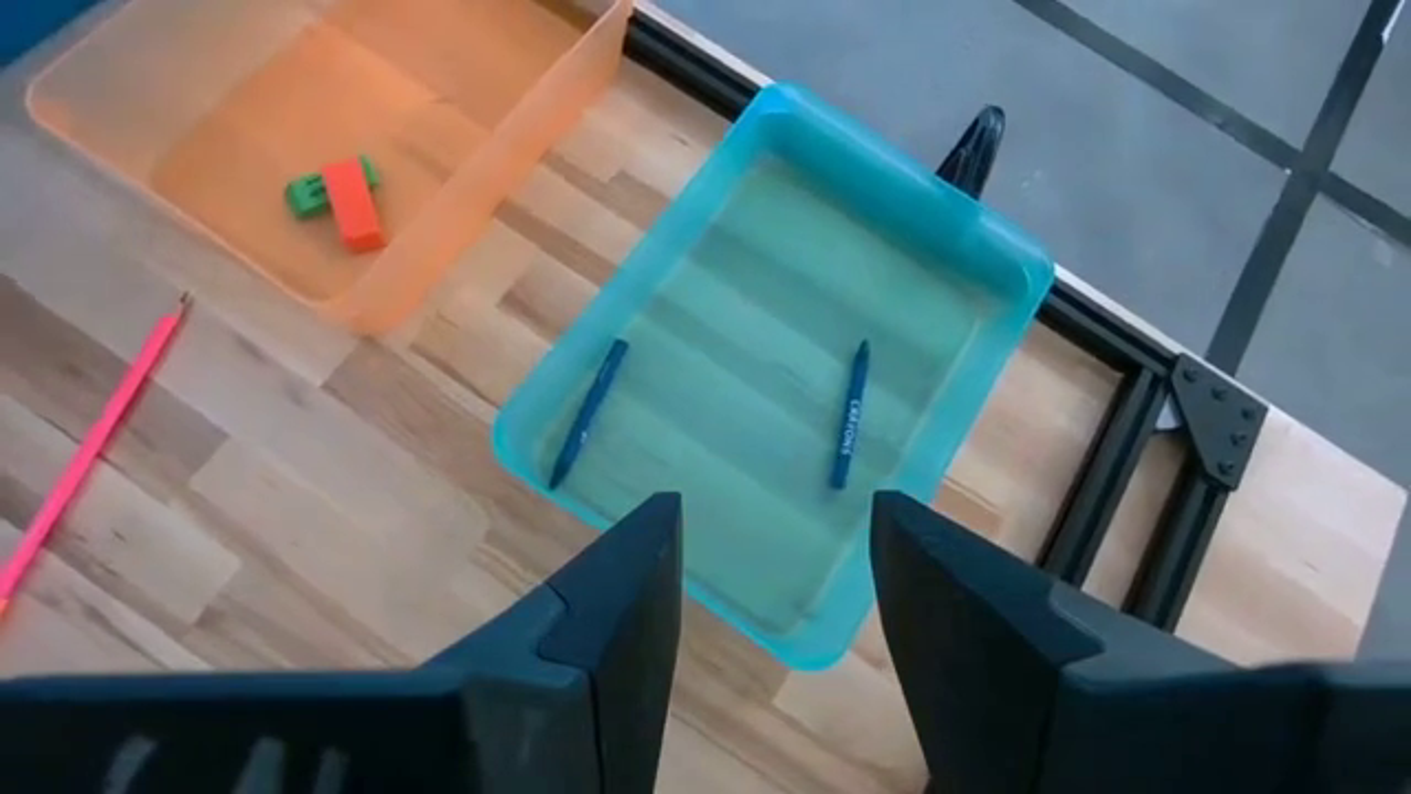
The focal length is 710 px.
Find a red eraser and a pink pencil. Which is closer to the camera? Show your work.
Red eraser: at (345, 179), depth: about 39.3 cm
Pink pencil: at (84, 455), depth: about 35.0 cm
Depths: 35.0 < 39.3
Closer: pink pencil
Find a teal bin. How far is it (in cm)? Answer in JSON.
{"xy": [816, 250], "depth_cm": 43.8}
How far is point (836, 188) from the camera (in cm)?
43.7
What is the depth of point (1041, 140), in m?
1.560
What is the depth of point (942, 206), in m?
0.400
